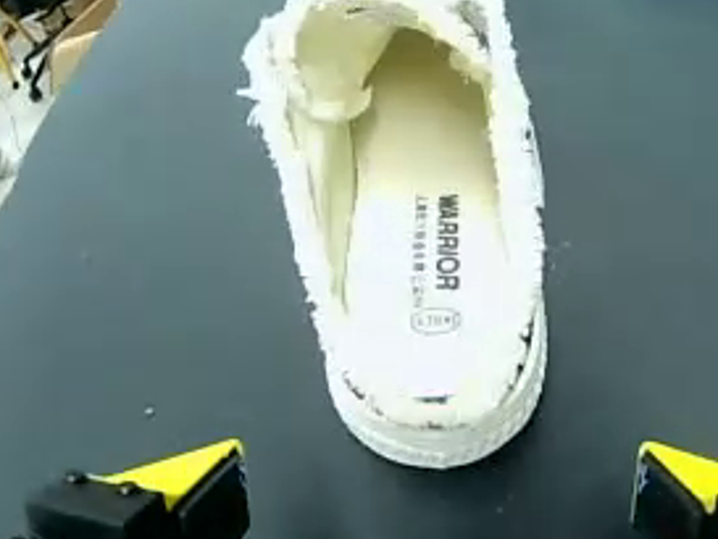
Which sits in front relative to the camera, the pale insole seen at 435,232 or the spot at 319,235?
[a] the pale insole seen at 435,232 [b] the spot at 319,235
b
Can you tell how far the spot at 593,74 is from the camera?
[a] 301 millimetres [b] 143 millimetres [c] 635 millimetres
a
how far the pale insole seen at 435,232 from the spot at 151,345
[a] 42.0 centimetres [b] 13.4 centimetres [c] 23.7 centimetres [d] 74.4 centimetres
b
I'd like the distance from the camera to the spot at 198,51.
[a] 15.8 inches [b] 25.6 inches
a
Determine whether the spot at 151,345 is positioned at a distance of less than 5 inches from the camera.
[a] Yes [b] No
b
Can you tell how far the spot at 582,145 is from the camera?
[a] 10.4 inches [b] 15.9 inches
a
